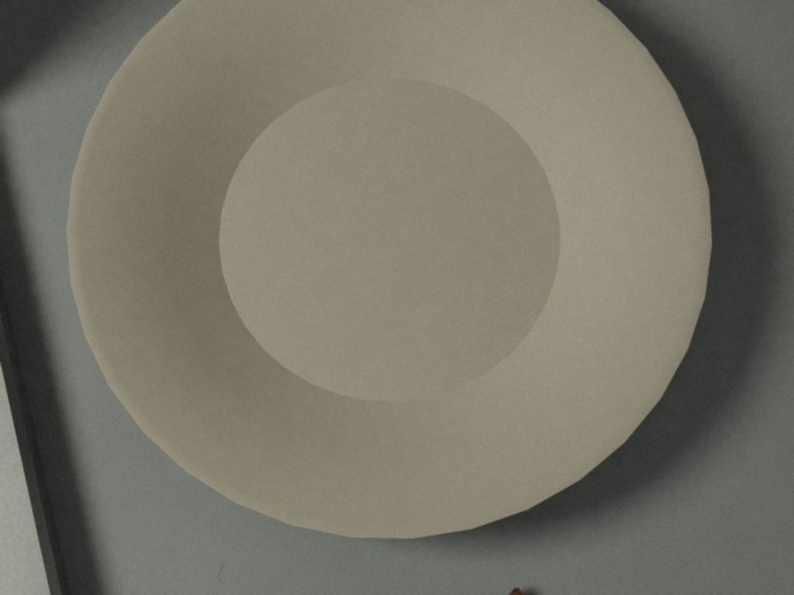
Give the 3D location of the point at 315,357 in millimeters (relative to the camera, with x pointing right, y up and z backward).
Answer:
(-21, -15, -285)

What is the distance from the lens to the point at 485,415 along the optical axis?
276 millimetres

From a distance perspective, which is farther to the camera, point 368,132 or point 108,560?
point 368,132

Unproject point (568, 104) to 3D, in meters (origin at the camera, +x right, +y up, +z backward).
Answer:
(0.046, 0.051, -0.296)

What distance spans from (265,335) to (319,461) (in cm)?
3.8

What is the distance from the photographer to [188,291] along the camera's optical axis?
285mm

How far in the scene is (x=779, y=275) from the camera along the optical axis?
29.5cm

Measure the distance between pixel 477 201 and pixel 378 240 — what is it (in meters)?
0.028

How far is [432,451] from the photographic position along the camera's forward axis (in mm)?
271

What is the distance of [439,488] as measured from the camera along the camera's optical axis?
26.3 centimetres

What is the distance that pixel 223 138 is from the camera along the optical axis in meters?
0.298

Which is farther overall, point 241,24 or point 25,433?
point 241,24

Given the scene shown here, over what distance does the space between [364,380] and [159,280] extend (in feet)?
0.191

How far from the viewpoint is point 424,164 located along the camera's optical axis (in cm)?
29.9

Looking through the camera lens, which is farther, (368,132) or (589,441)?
(368,132)

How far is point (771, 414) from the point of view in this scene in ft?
0.935

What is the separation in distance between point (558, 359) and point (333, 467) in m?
0.063
